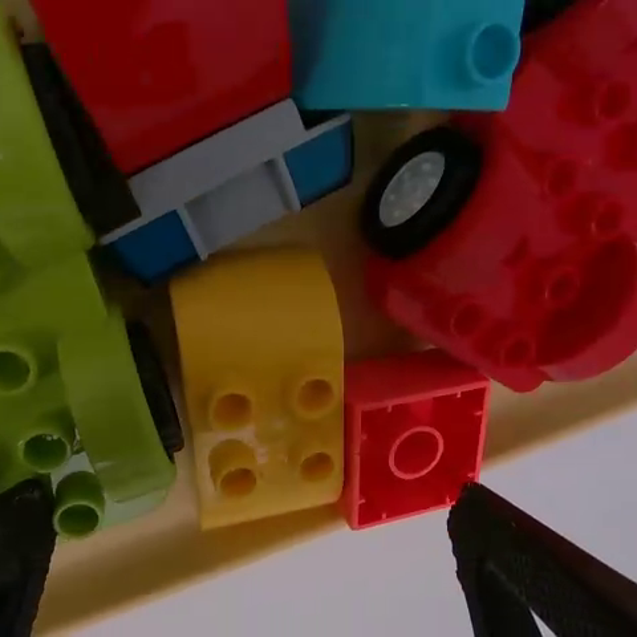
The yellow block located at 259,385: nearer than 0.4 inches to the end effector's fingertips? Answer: no
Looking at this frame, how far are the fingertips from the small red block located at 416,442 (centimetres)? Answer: 4.4 centimetres
